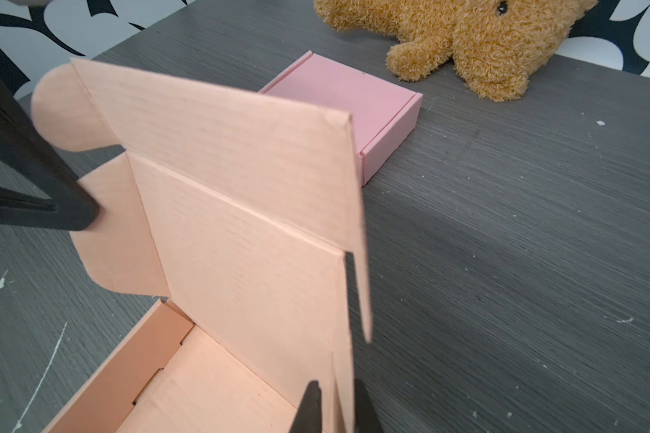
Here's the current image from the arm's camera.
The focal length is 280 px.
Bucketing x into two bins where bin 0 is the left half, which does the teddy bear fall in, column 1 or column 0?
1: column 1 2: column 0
1

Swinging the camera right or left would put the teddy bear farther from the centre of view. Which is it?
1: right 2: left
2

